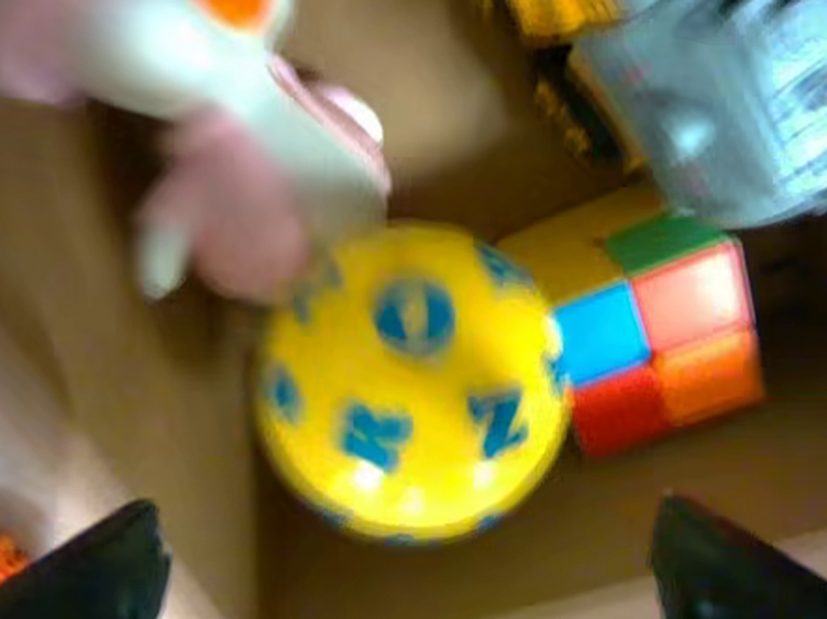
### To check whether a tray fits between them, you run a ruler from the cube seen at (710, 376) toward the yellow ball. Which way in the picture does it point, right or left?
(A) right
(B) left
B

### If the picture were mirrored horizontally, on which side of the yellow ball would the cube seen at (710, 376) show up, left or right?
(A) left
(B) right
A

